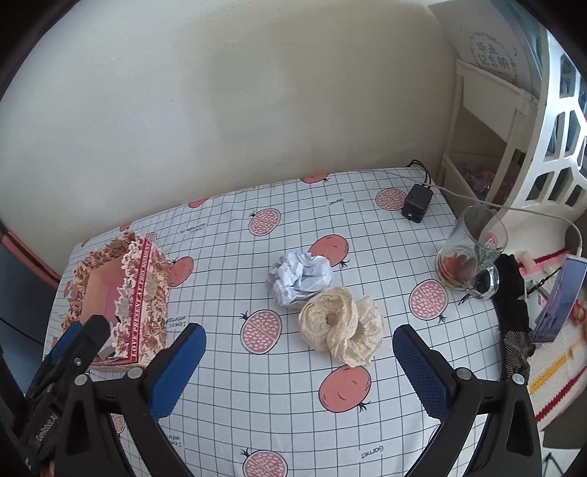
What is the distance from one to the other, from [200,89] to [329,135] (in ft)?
1.02

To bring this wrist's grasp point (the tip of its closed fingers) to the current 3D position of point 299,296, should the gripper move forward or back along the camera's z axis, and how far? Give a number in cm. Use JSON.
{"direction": "forward", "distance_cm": 16.5}

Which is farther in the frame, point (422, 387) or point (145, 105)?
point (145, 105)

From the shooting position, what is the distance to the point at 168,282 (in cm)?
39.7

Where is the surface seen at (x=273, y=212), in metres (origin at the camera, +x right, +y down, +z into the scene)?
(-0.046, -0.092, 0.448)

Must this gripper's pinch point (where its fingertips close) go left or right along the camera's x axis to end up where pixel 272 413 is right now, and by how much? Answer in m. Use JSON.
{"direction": "left", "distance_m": 0.033}

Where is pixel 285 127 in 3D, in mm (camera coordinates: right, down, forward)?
(-25, -292, 441)

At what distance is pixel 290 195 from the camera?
0.47m

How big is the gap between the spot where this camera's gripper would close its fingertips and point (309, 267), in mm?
182

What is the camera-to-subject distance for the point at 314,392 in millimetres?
262

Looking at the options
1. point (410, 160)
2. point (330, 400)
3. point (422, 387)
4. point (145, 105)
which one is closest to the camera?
point (422, 387)

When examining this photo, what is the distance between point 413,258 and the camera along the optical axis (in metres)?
0.34

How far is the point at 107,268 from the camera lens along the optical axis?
0.39 meters

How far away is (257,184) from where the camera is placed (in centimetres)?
56.8

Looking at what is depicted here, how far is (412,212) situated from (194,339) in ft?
1.28

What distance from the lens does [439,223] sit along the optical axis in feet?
1.20

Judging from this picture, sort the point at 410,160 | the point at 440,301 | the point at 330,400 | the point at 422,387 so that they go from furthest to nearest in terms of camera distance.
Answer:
the point at 410,160
the point at 440,301
the point at 330,400
the point at 422,387

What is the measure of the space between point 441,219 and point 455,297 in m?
0.16

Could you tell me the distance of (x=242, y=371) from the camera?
0.29m

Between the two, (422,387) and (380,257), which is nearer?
(422,387)

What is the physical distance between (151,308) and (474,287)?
1.692 feet

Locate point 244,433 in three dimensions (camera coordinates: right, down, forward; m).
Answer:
(-0.073, 0.245, 0.240)

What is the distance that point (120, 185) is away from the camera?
1.652ft

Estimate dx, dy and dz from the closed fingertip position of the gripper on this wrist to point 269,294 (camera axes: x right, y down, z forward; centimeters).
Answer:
(-4.5, 2.0, 22.4)

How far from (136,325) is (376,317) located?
0.35m

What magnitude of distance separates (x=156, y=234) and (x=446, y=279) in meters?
0.63
